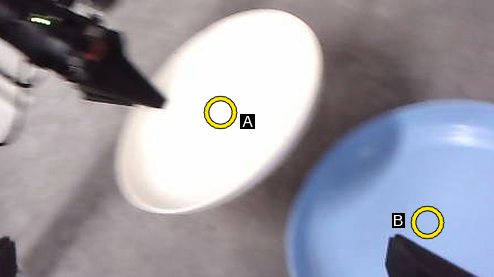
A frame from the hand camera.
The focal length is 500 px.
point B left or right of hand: right
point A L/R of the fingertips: right
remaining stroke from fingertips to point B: 19.9 cm
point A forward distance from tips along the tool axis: 31.0 cm
